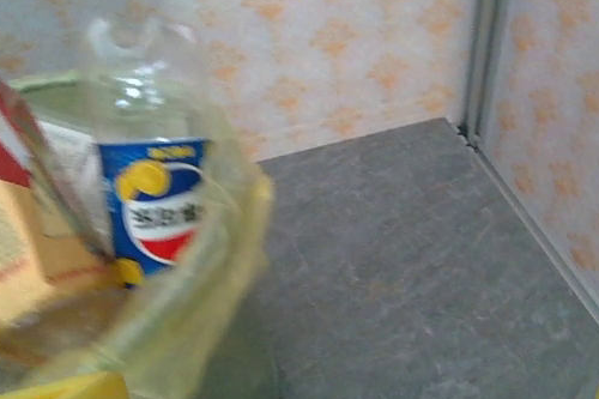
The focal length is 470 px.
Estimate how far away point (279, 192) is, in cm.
63.9
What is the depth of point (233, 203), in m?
0.238
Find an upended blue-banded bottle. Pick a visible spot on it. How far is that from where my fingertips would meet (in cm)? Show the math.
Where the fingertips would meet: pixel (362, 395), depth ≈ 9.3 cm
Upended blue-banded bottle: pixel (144, 79), depth ≈ 23.8 cm
Ahead = object depth − fingertip depth = 23.8 − 9.3 = 14.5 cm
Right of the fingertips ≈ -11.1 cm
Down from the fingertips ≈ -10.6 cm
Distance = √(ahead² + right² + down²) = √(14.5² + (-11.1)² + (-10.6)²) = 21.1 cm
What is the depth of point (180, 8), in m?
0.511
